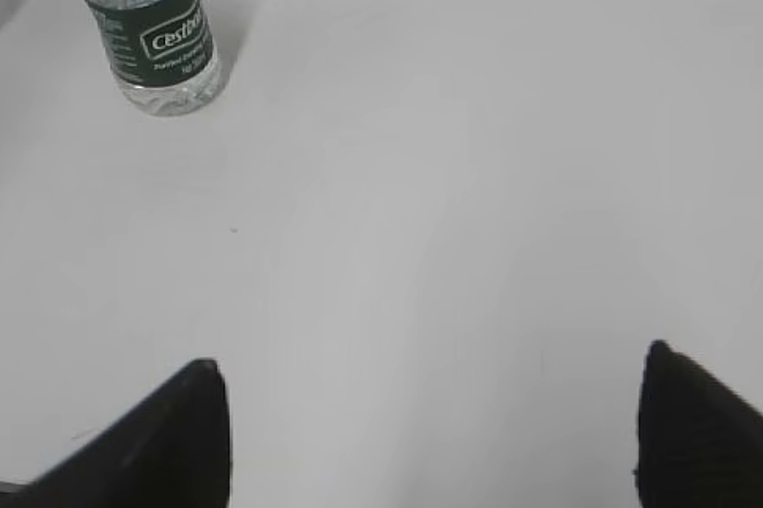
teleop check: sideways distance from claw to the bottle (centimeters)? left: 13.9 cm
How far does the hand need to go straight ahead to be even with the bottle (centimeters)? about 30.6 cm
